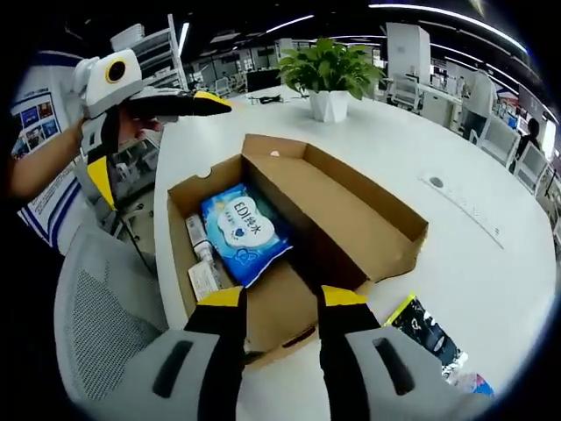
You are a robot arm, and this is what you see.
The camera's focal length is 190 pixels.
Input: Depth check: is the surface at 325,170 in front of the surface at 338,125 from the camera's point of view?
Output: yes
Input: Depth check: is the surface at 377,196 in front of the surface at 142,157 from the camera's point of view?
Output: yes
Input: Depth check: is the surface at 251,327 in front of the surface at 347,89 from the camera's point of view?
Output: yes
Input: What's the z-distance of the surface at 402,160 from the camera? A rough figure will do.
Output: ~400 millimeters
